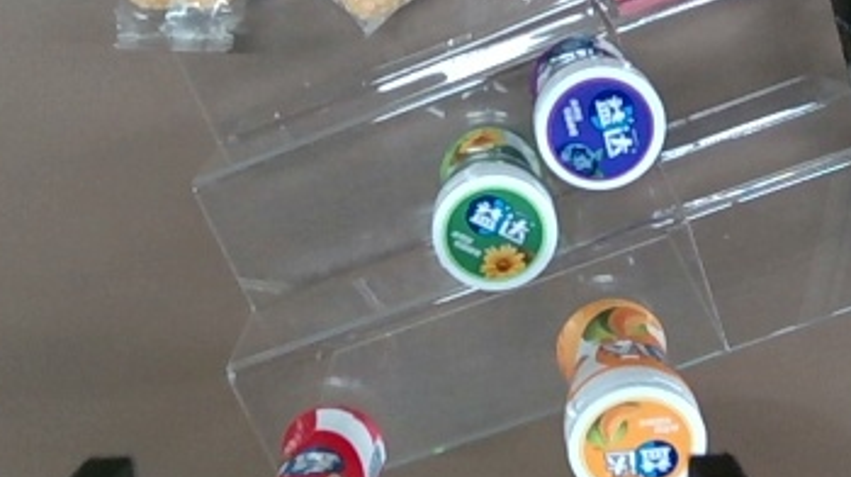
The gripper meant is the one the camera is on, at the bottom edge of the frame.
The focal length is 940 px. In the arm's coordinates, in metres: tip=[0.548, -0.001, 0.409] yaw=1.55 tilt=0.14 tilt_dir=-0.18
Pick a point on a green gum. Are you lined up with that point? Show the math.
Green gum: at (494, 227)
Spot straight below the gripper: (480, 50)
Offset right in the image: about 0.009 m
Offset up in the image: about -0.050 m
Image right, in the arm's axes = (cos(yaw), sin(yaw)) = (cos(1.55), sin(1.55)) = (0.021, 1.000)
Image up, in the arm's axes = (-sin(yaw), cos(yaw)) = (-1.000, 0.021)
Move = offset right * image right + offset up * image up = 0.009 * (0.021, 1.000) + (-0.050) * (-1.000, 0.021) = (0.050, 0.008) m
Target = tip + move = (0.548, -0.001) + (0.050, 0.008) = (0.598, 0.007) m
Length of the move = sqrt(0.050^2 + 0.008^2) = 0.051 m
Lined up (within 0.02 m)? 0.051 >= 0.02, so no
